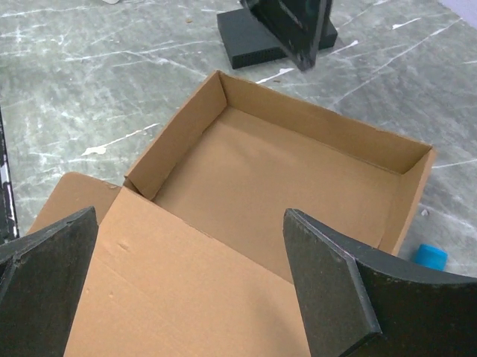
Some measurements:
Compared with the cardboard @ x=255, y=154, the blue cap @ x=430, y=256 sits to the right in the photo.
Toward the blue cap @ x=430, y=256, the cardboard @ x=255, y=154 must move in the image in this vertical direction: down.
